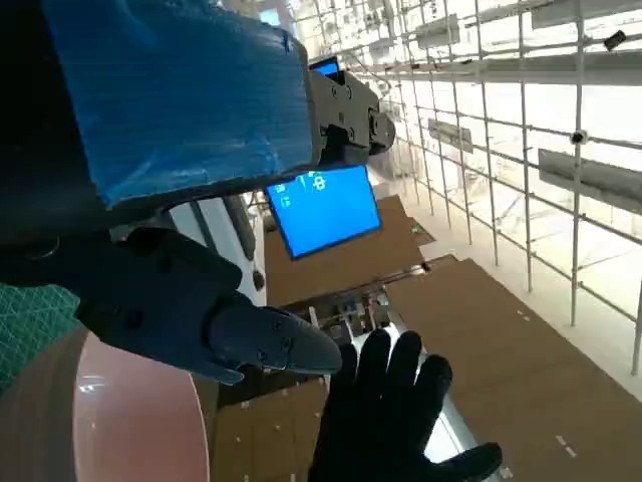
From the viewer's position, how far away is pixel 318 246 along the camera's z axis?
52.33 inches

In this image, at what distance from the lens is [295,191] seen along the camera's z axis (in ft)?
4.122

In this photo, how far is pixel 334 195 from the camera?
1.303 meters

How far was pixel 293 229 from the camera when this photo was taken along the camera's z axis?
128.5 centimetres

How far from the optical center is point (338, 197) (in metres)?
1.311
